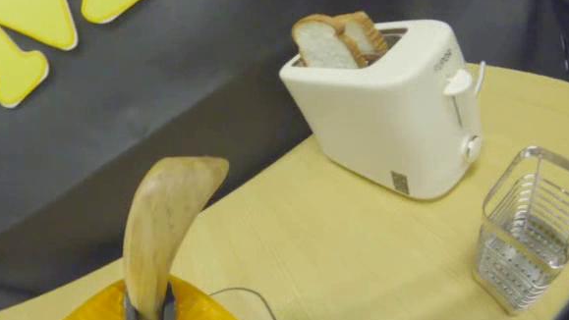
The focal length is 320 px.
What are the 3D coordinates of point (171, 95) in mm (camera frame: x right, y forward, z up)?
(-156, 432, 106)

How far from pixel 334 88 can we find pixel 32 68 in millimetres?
417

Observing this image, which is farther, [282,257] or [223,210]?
[223,210]

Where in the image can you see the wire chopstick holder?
[534,229]

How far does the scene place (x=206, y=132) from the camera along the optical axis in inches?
18.87

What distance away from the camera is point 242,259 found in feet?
1.298

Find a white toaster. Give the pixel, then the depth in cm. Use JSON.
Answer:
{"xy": [391, 106], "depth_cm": 28.8}

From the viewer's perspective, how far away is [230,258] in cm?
40.6

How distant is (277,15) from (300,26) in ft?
0.225

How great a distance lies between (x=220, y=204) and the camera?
531 mm

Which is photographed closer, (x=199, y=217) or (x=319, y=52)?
(x=319, y=52)

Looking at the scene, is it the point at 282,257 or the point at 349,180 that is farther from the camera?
the point at 349,180

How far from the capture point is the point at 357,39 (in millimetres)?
331

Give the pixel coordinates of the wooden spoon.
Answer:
[165,209]

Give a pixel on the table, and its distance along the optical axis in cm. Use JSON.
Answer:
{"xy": [357, 268], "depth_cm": 31.3}

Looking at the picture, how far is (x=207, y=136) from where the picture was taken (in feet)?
1.589

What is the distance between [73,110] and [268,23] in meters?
0.324

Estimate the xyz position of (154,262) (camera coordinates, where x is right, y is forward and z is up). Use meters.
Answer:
(-0.042, 0.099, -0.040)

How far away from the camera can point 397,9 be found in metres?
0.498

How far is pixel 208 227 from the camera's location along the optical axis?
48.9 centimetres

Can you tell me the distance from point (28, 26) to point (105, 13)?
123 millimetres
